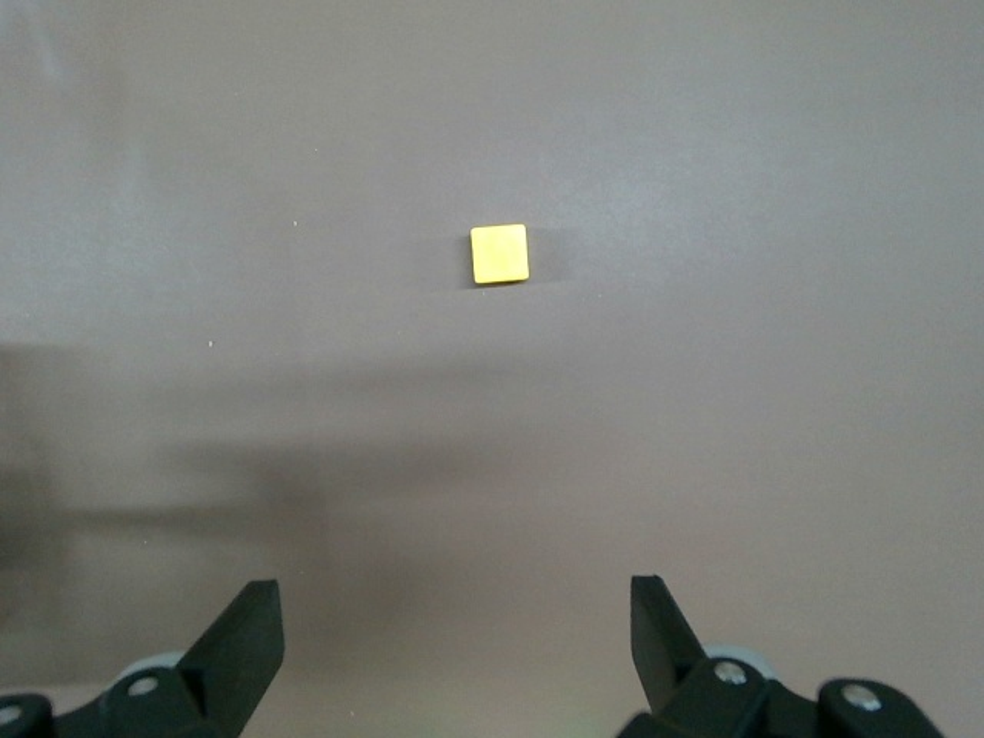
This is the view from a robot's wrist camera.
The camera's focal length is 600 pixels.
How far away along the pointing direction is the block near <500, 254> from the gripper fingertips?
403mm along the approach axis.
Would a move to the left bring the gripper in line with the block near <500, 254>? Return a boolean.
false
